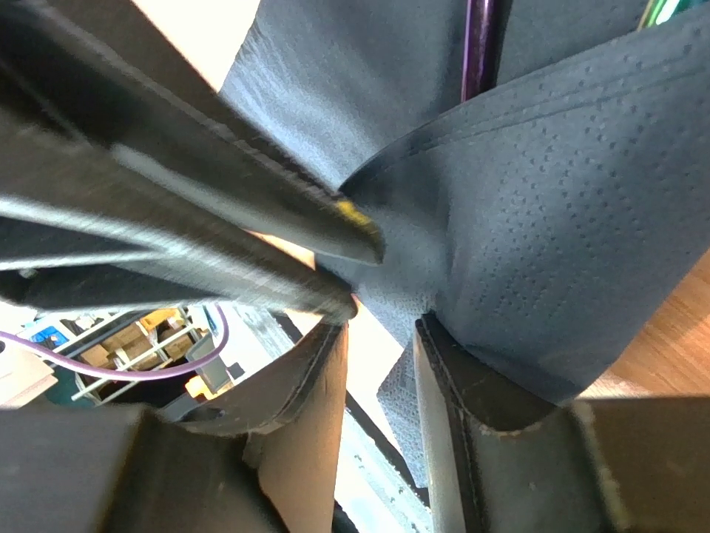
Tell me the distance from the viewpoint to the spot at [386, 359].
approx. 21.9 cm

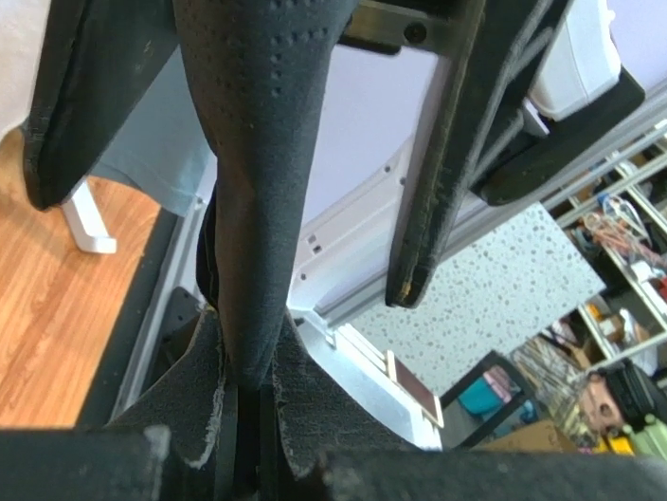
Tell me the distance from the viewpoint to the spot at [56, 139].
approx. 10.0 cm

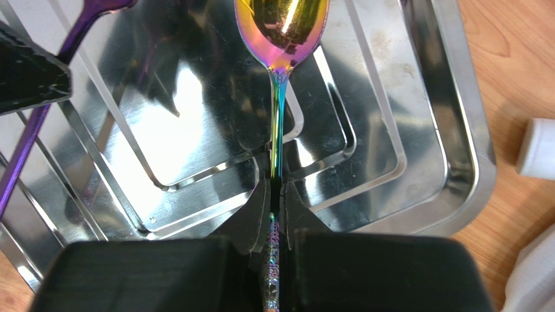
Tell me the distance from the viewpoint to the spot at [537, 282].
approx. 15.4 cm

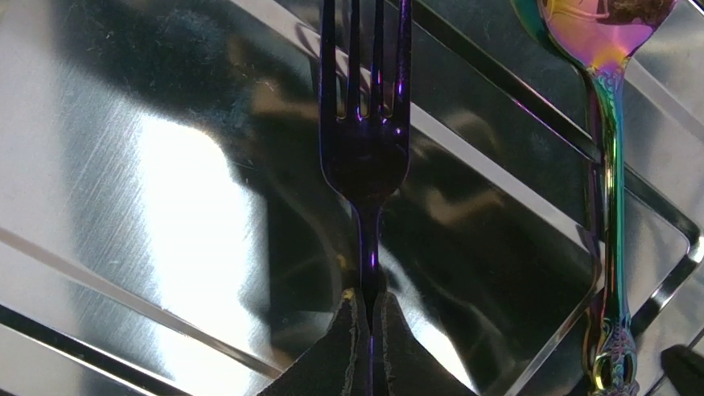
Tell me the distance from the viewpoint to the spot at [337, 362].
approx. 9.0 cm

